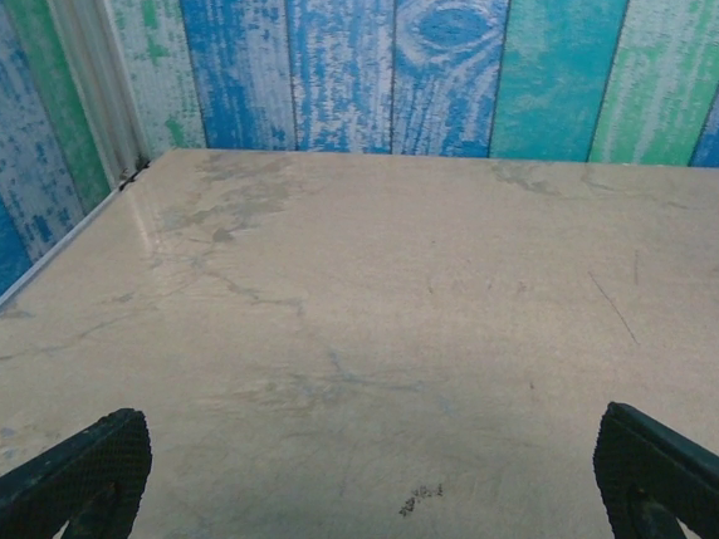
Q1. Am I right that point column 81, row 466 is closer to the camera than point column 224, row 260, or not?
A: Yes
B: No
A1. A

Q2. Which of point column 3, row 65 and point column 299, row 295 is the camera farther from?
A: point column 299, row 295
B: point column 3, row 65
A2. B

Q3. Estimate the real-world distance between point column 224, row 260 and point column 299, row 295.
A: 6.7 cm
B: 3.5 cm
A3. A

